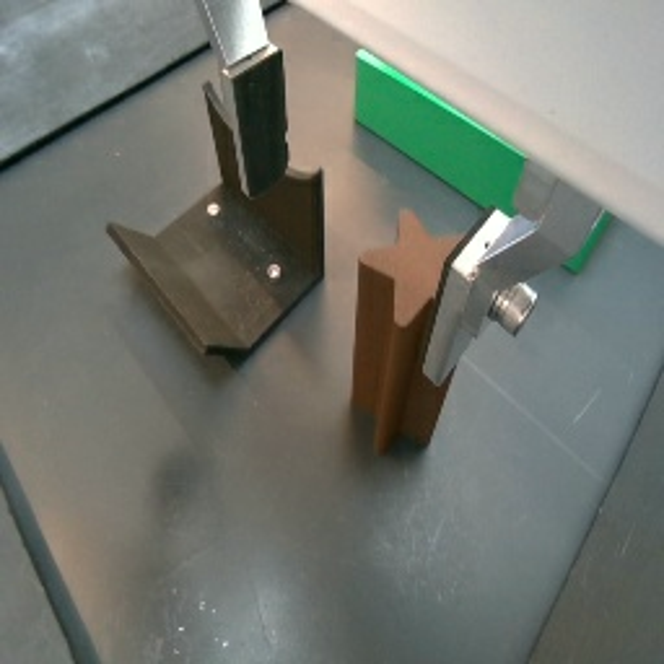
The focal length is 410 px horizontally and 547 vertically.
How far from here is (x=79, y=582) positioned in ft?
0.717

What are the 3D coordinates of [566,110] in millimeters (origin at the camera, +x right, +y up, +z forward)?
(37, 25, 60)

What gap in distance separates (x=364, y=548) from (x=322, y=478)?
0.038 meters

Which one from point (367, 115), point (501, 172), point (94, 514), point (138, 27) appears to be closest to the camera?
point (94, 514)

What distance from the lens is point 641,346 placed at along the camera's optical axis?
0.910 feet

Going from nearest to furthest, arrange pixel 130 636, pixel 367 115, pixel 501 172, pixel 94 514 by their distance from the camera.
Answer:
pixel 130 636
pixel 94 514
pixel 501 172
pixel 367 115

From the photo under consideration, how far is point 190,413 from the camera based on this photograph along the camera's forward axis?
262 mm

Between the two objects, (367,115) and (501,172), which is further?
(367,115)

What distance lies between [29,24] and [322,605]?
468 millimetres

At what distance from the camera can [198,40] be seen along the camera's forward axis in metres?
0.461

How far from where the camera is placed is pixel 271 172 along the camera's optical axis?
17.4 centimetres

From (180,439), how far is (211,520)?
1.80 inches

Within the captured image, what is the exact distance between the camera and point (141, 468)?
0.808 ft

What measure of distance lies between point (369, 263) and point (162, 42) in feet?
1.286

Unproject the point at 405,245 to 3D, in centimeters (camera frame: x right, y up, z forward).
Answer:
(3.8, 3.0, 18.7)

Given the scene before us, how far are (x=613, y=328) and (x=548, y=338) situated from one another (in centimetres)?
4.9

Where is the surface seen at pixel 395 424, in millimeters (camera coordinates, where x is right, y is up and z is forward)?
(41, -40, 233)

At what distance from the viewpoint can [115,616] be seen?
21.1 centimetres

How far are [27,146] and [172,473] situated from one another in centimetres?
31.0

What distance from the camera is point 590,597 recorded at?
0.194 meters

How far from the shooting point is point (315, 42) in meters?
0.472

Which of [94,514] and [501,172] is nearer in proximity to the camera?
[94,514]

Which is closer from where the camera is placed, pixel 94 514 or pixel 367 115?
pixel 94 514
